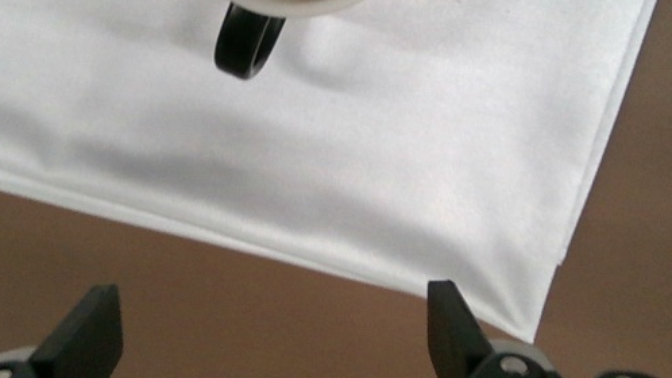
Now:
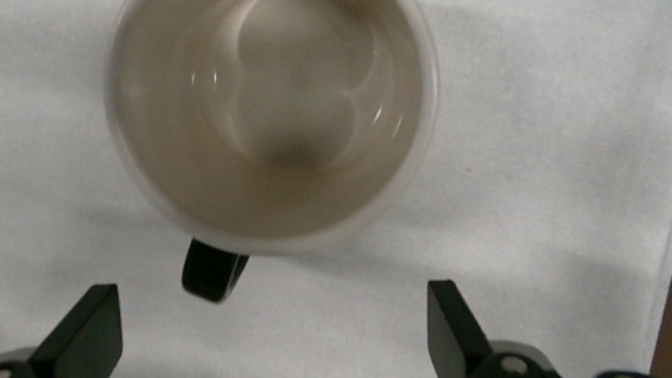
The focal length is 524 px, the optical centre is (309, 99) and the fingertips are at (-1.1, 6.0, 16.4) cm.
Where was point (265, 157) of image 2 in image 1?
out of view
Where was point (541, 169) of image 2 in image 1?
[522, 2]
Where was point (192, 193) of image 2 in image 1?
out of view
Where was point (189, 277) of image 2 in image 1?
[221, 50]
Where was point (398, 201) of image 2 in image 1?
[397, 25]
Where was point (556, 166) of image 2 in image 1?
[534, 0]
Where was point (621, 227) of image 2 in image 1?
[585, 49]
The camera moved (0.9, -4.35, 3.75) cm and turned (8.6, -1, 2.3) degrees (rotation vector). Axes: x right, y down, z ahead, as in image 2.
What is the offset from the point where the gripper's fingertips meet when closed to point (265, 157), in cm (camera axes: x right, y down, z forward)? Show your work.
In image 1: out of view, so can't triangulate
Depth ≈ 22.8 cm
Right of the camera = (x − centre x) × depth / focal length = (265 − 309) × 22.8 / 524 = -1.9 cm
Down from the camera = (y − centre y) × depth / focal length = (157 − 99) × 22.8 / 524 = 2.5 cm
From the fingertips = (right, down, depth) − fingertips = (-1.9, 2.5, 22.8) − (-1.1, 6.0, 16.4) = (-0.8, -3.5, 6.4) cm
Between the fingers? no
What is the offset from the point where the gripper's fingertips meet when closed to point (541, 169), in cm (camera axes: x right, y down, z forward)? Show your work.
In image 1: (522, 2)
Lens distortion: small
Corrected for the turn = (522, 2) rotated by (-8.6, 1, -2.3) degrees = (526, 73)
Shift in y = 73 − 169 = -96 px
Pixels from centre = 73 − 99 = -26 px
Depth = (focal length × move down − pixels from centre × move ahead) / shift = (524 × (-4.35) − (-26) × 3.75) / (-96) = (-2279.4 − (-97.5)) / (-96) = -2181.9 / (-96) = 22.7 cm
Right of the camera = (x − centre x) × depth / focal length = (541 − 309) × 22.7 / 524 = 10.1 cm
Down from the camera = (y − centre y) × depth / focal length = (169 − 99) × 22.7 / 524 = 3.0 cm
From the fingertips = (right, down, depth) − fingertips = (10.1, 3.0, 22.7) − (-1.1, 6.0, 16.4) = (11.2, -3.0, 6.3) cm
Between the fingers? no
